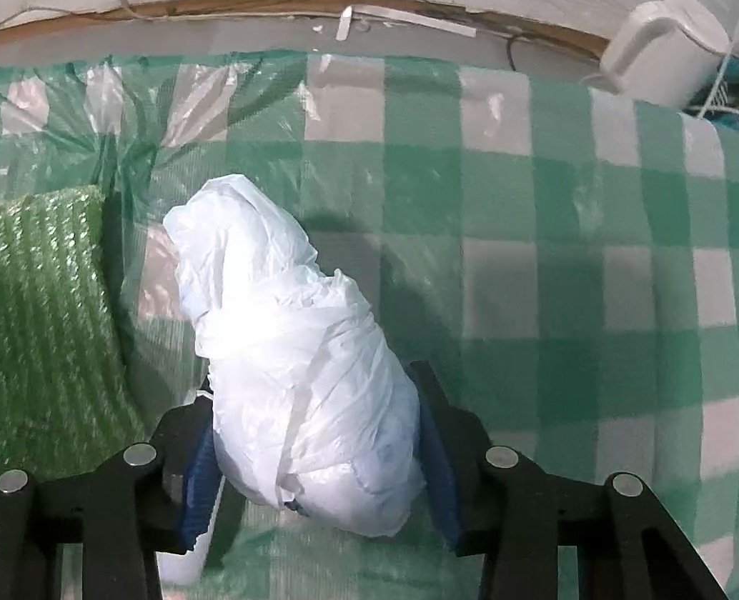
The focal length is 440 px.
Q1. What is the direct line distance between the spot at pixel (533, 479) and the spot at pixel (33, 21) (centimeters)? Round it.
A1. Estimated: 108 cm.

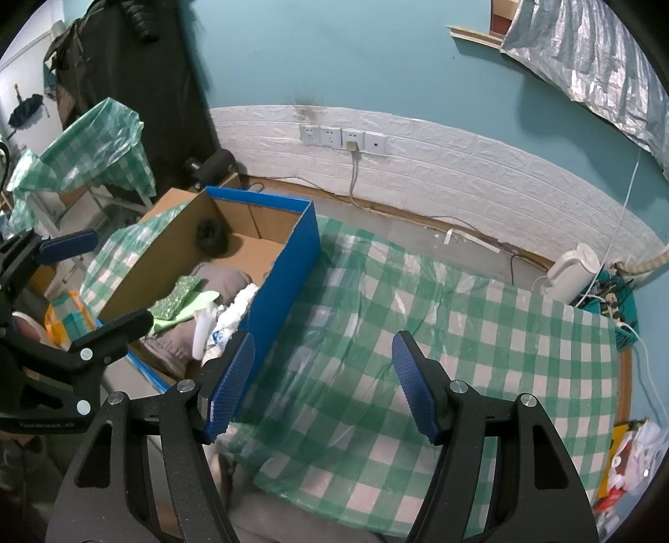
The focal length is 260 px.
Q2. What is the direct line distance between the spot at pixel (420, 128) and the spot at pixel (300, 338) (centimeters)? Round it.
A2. Estimated: 71 cm.

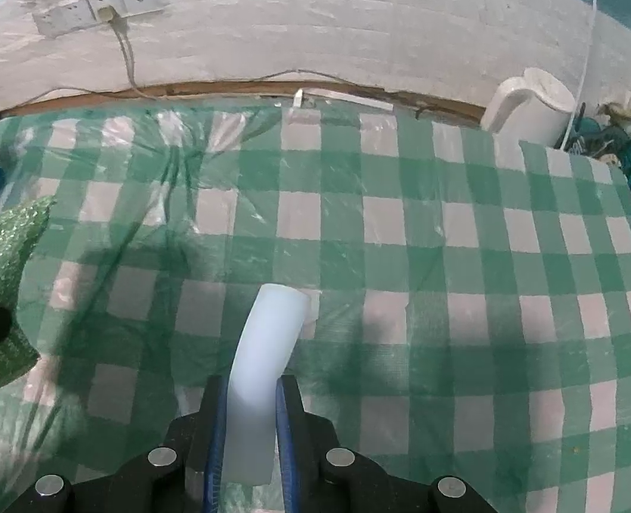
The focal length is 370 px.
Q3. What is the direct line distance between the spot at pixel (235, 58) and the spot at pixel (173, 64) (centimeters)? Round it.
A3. Estimated: 15 cm.

